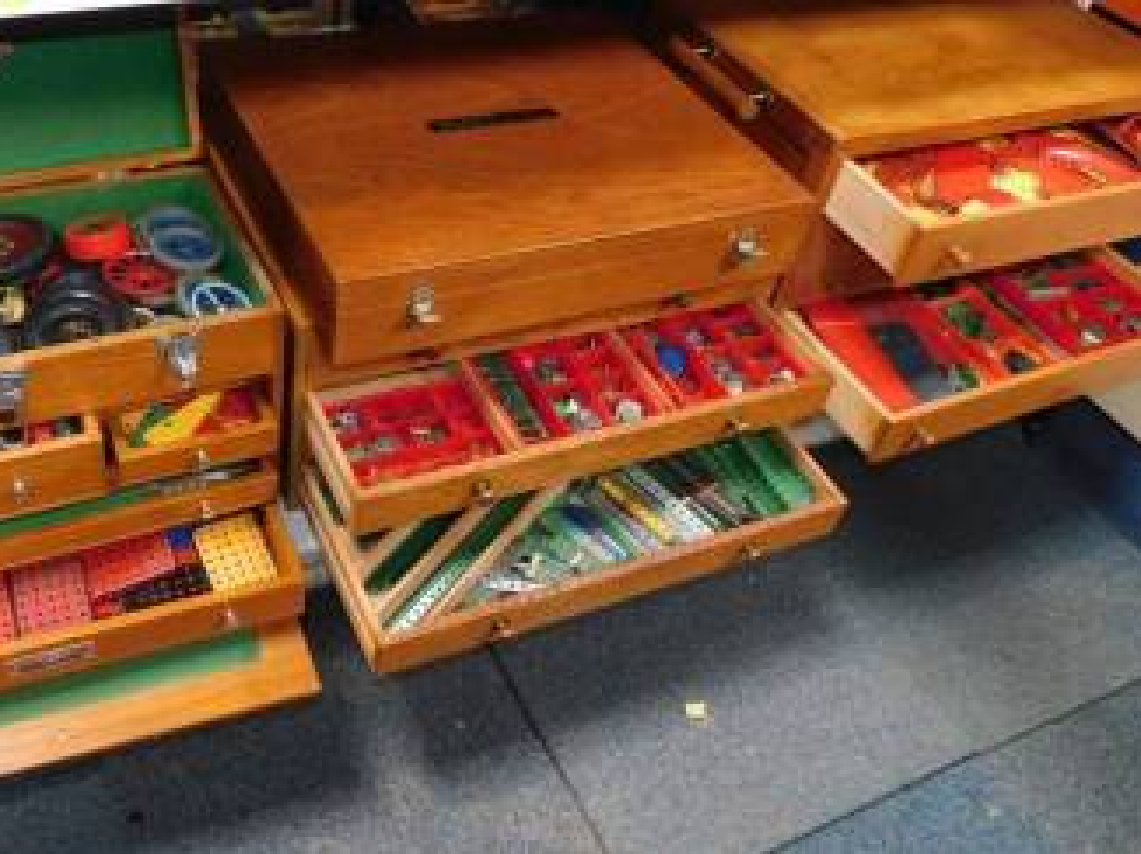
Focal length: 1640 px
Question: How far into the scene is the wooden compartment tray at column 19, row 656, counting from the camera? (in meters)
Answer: Approximately 1.27 meters.

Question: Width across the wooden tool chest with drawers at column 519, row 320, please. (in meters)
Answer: Approximately 0.45 meters.

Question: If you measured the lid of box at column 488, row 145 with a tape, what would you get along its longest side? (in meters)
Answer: Approximately 0.45 meters.

